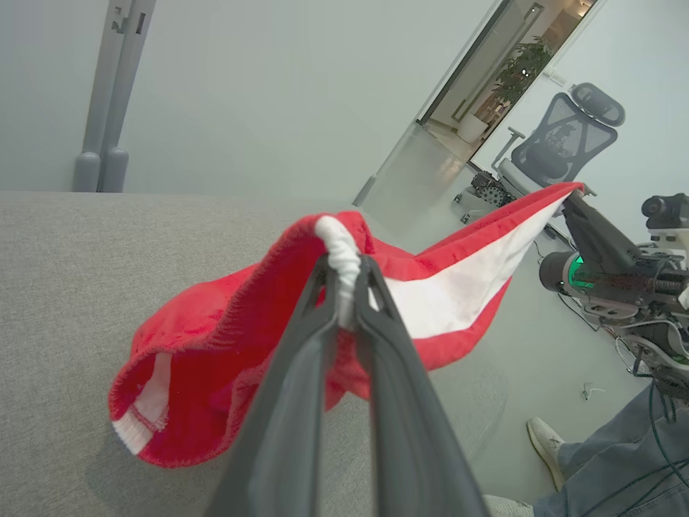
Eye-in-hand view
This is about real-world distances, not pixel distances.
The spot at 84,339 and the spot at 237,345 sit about 7.7 inches from each other.
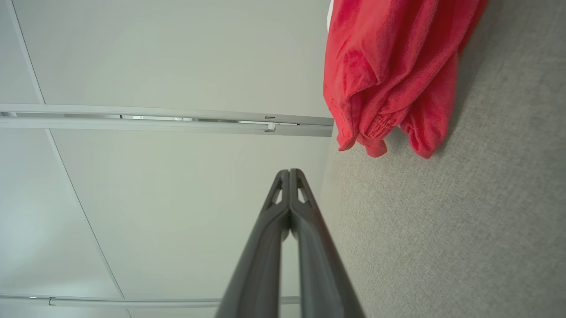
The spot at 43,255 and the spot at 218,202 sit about 35.8 inches from each other.
